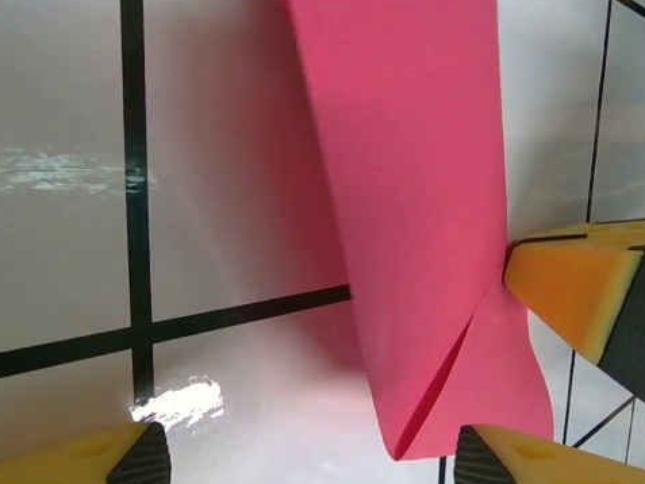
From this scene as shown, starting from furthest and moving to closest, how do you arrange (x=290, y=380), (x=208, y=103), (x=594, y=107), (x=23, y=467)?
(x=594, y=107), (x=290, y=380), (x=208, y=103), (x=23, y=467)

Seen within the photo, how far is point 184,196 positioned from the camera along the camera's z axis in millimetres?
96

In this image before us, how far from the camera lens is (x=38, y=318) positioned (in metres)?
0.08

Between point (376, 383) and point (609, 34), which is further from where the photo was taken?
point (609, 34)

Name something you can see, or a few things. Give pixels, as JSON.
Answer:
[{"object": "paper", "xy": [415, 169]}]

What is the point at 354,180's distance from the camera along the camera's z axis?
10.3 cm

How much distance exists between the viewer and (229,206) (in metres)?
0.10

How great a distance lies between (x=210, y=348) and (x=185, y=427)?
1.6cm

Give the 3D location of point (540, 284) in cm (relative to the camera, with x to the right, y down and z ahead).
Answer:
(6.8, 1.3, 16.8)

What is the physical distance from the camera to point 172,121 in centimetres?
9.3

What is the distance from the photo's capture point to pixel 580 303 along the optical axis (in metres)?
0.16

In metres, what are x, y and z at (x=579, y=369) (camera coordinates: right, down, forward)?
(0.117, 0.058, 0.246)

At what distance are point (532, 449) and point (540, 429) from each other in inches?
4.73

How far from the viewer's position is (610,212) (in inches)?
9.74

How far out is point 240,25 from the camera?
10.0 centimetres

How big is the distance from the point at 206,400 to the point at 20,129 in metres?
0.06

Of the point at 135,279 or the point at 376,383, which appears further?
the point at 376,383

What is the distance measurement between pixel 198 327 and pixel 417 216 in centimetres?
5.2
